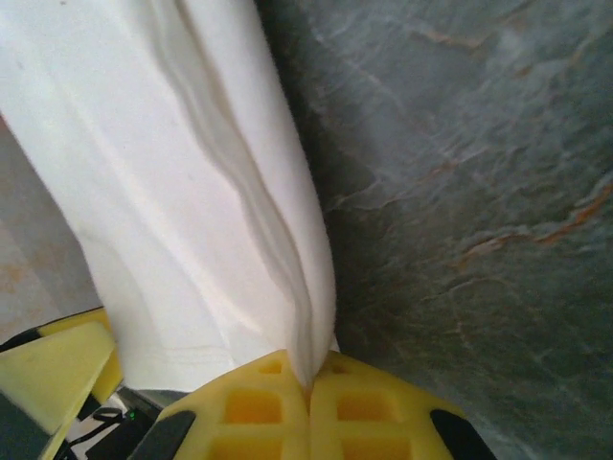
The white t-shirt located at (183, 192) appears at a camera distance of 4.3 inches.
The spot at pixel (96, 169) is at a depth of 5.6 inches.
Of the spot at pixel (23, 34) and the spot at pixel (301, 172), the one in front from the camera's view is the spot at pixel (301, 172).
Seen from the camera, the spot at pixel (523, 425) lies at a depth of 3.0 inches.
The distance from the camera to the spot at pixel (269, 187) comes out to 3.2 inches.
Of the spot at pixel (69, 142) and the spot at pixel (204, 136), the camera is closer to the spot at pixel (204, 136).
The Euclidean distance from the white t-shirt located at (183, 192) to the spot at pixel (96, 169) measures 2.3 inches.
